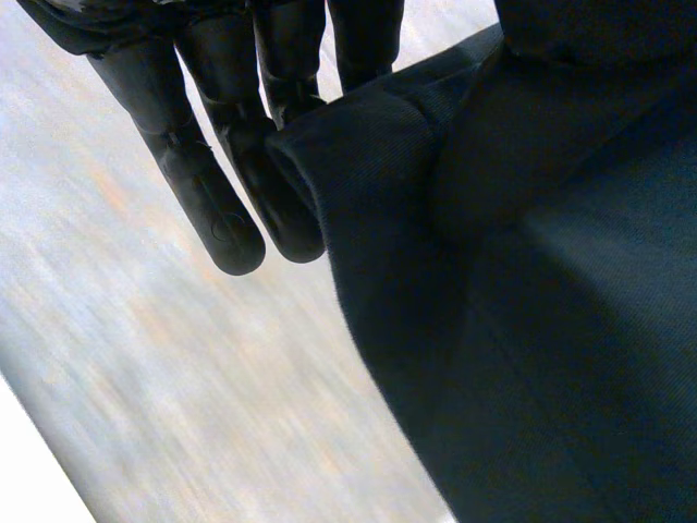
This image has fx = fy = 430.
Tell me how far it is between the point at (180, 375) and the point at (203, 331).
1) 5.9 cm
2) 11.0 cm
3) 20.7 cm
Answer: 1) 5.9 cm
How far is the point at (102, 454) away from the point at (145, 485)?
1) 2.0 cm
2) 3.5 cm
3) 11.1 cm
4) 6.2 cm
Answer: 4) 6.2 cm
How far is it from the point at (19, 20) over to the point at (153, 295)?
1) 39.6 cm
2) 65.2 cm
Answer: 1) 39.6 cm
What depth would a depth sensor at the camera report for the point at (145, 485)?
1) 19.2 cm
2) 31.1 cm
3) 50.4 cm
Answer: 3) 50.4 cm
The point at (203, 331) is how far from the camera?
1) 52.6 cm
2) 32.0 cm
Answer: 1) 52.6 cm
